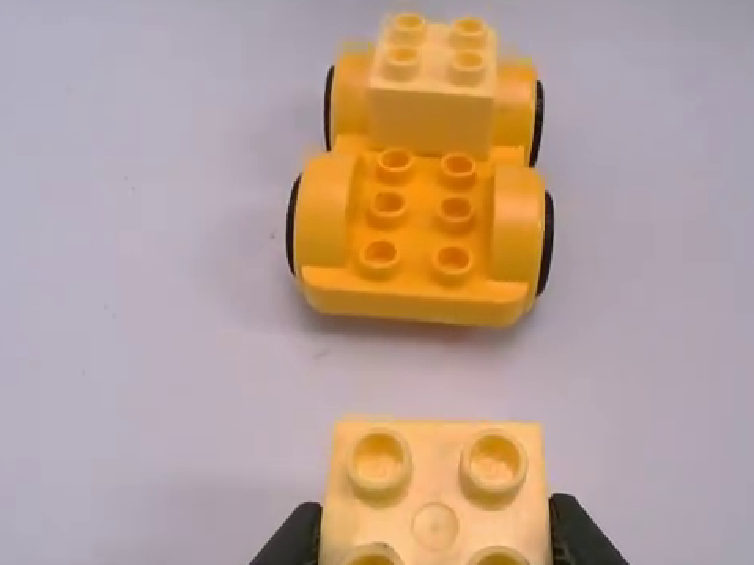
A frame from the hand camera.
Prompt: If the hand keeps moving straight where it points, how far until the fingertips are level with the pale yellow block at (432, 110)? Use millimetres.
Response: 89 millimetres.

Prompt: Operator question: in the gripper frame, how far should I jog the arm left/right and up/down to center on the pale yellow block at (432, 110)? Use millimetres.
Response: Left: 1 millimetre, up: 51 millimetres.

